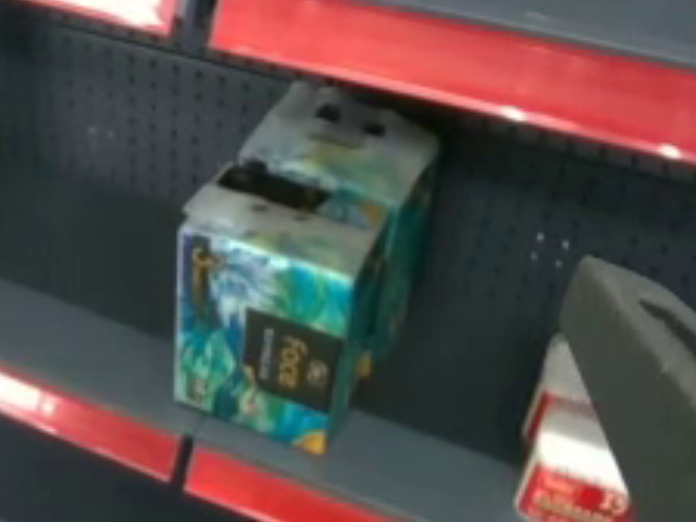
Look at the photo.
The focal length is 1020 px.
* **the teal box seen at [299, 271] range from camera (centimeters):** 70.0
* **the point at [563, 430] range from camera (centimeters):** 77.0
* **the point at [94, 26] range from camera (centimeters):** 91.8
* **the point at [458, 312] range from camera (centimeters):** 93.5
